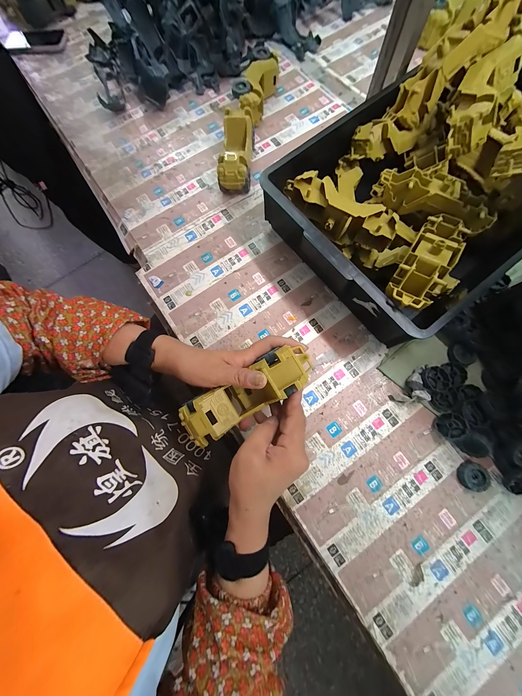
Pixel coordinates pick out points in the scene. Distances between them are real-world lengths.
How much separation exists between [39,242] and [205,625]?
1.94 meters

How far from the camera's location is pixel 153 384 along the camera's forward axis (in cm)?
31.9

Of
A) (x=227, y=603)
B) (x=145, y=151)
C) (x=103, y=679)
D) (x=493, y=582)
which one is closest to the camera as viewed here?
(x=103, y=679)

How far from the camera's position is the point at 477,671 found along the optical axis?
282 mm

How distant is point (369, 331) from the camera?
40.0cm

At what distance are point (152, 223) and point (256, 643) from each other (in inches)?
24.68

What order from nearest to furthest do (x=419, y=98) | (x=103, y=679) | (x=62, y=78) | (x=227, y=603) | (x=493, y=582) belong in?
(x=103, y=679) → (x=227, y=603) → (x=493, y=582) → (x=419, y=98) → (x=62, y=78)

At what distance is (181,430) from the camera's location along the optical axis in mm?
343

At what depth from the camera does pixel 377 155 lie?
1.294ft

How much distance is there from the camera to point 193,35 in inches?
21.13

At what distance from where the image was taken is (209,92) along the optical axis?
56.2 centimetres

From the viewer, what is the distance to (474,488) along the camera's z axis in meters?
0.33

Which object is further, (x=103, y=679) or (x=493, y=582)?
(x=493, y=582)

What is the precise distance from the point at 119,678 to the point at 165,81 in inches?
36.32

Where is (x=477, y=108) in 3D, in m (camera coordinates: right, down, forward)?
(0.283, -0.315, 0.299)

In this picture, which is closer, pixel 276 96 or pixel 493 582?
pixel 493 582

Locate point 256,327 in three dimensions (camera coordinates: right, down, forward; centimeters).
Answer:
(-0.8, -3.7, 40.6)

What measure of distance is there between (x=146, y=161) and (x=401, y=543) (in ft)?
2.81

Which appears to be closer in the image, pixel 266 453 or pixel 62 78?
pixel 266 453

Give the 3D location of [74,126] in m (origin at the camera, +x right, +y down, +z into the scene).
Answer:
(-0.467, -0.555, 0.571)

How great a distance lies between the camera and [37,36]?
658mm

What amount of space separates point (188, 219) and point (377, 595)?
0.69 meters

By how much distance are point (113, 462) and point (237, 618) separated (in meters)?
0.19
